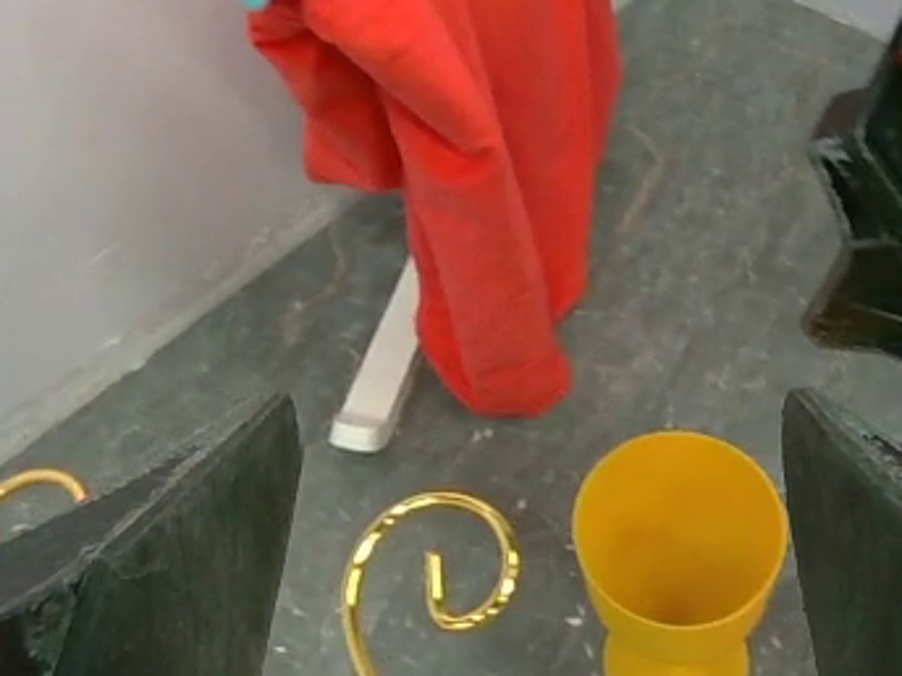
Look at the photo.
Relative to the yellow cup at pixel (677, 520), is steering to the right a move toward or away from it?
Toward.
If the camera panned right, would the yellow cup at pixel (677, 520)'s distance from the centre of the view grow?
No.
